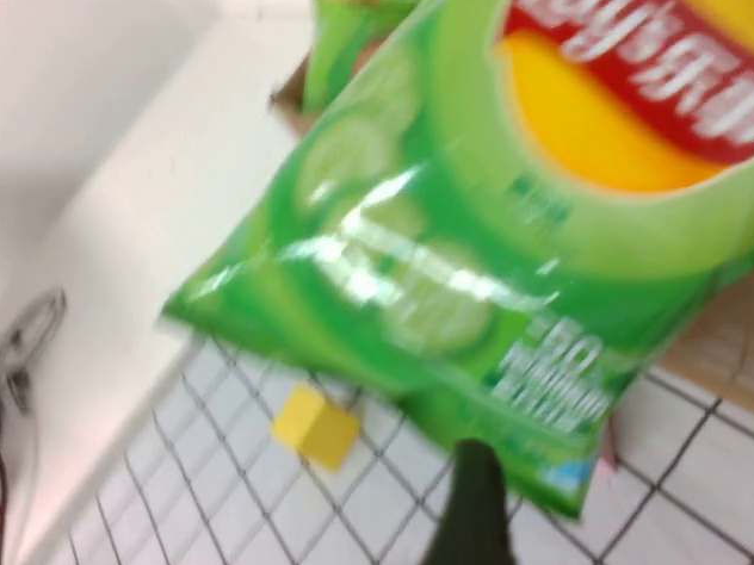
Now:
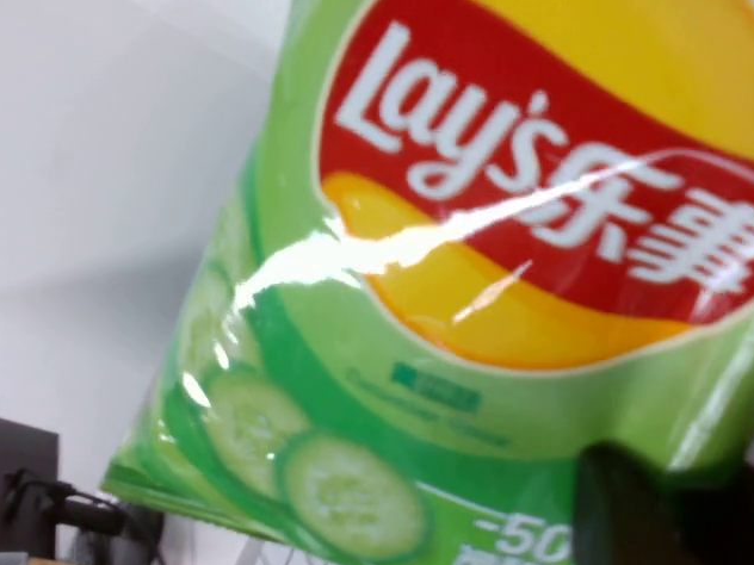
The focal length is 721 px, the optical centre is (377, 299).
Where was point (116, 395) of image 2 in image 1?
out of view
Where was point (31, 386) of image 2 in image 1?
out of view
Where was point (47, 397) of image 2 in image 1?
out of view
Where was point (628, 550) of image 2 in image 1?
on the gripper
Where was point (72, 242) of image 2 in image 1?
out of view
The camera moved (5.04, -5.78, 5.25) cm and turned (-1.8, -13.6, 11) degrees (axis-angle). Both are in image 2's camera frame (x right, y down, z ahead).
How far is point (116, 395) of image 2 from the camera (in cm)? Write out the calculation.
In image 1: out of view, so can't triangulate
Depth by eye ≈ 125.9 cm
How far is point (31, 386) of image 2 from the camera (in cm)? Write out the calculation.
In image 1: out of view, so can't triangulate
Depth by eye ≈ 117.8 cm
